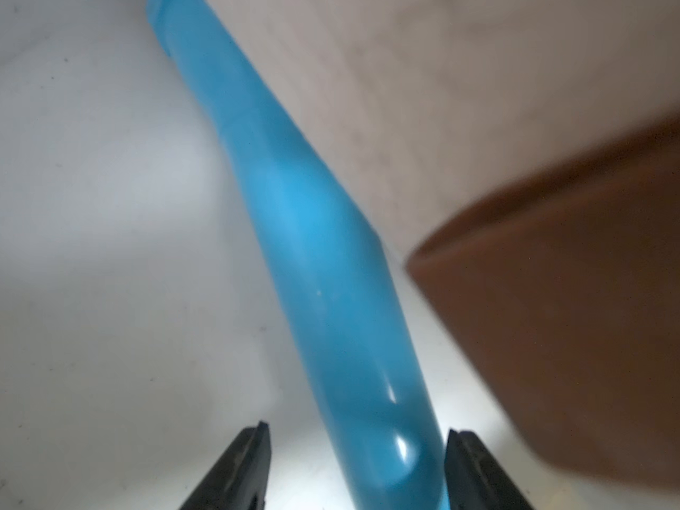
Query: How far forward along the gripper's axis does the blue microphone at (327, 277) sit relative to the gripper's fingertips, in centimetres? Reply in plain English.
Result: Looks like 1.3 cm.
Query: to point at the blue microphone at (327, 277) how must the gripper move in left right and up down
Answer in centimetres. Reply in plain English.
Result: It needs 0.7 cm left and 4.1 cm up.
